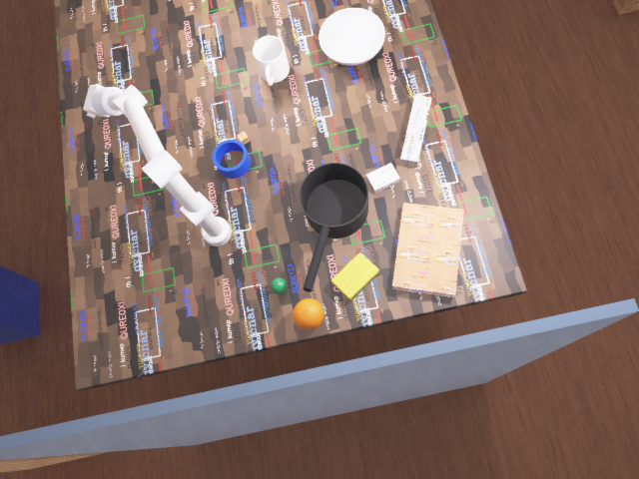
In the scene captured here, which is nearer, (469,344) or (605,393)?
(469,344)

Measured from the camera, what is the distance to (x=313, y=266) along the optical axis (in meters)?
1.320

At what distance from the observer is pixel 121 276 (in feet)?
4.883

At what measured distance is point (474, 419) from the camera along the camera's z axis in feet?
7.056

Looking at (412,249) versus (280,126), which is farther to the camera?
(280,126)

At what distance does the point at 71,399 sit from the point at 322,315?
149.7 cm

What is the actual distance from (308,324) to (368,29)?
866 millimetres

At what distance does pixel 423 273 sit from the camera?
137.5 cm

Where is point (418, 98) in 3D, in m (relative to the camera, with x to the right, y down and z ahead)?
(0.263, -0.375, 1.517)

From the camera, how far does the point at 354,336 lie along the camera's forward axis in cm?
229.7

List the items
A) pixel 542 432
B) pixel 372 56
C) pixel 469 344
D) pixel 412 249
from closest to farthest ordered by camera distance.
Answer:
pixel 469 344, pixel 412 249, pixel 372 56, pixel 542 432

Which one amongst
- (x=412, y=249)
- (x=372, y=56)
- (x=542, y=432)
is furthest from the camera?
(x=542, y=432)

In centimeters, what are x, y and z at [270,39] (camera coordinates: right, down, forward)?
(-13.6, -55.0, 157.2)

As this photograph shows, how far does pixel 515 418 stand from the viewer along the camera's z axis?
2.137 metres

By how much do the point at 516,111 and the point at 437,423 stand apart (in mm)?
1384

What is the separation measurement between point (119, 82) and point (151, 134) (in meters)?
0.570

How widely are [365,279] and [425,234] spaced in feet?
0.615

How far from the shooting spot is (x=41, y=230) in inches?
102.41

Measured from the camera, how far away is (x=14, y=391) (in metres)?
2.376

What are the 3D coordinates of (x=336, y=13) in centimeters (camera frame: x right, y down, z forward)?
(4.9, -63.9, 161.6)

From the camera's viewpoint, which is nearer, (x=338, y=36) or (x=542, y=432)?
(x=338, y=36)

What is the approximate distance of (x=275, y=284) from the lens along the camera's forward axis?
1396 millimetres

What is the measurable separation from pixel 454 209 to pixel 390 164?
0.666 ft
